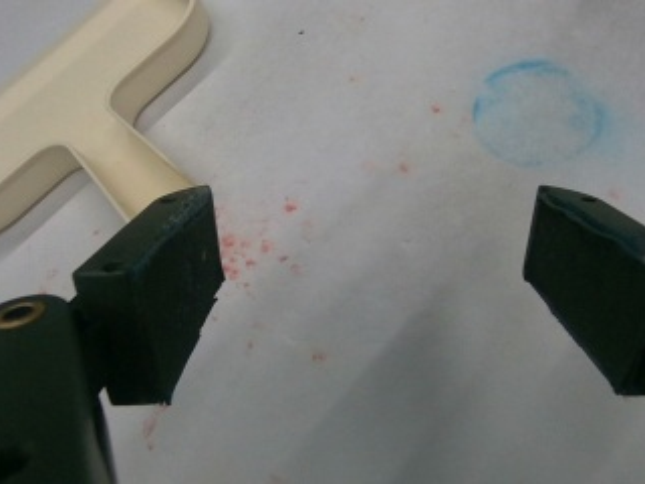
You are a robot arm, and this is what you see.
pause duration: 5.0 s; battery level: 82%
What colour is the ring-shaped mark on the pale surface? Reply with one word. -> Blue
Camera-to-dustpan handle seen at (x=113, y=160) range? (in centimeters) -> 21.1
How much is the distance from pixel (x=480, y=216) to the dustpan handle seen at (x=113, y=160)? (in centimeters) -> 16.8
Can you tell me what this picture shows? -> Two dark gripper jaws are open above a white surface with red specks and a blue ring-shaped mark, with a beige plastic object at the upper left.
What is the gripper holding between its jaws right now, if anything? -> Nothing
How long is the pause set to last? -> The pause is set to last 5.0 s.
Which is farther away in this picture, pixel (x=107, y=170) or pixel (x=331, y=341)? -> pixel (x=107, y=170)
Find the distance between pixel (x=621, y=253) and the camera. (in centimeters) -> 7.3
